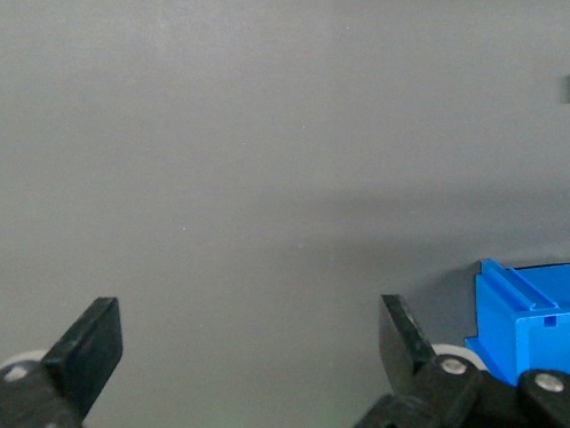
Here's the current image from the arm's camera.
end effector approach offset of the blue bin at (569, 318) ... 0.286 meters
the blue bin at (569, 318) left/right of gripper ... Right
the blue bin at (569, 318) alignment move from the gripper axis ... Right 0.314 meters, down 0.131 meters
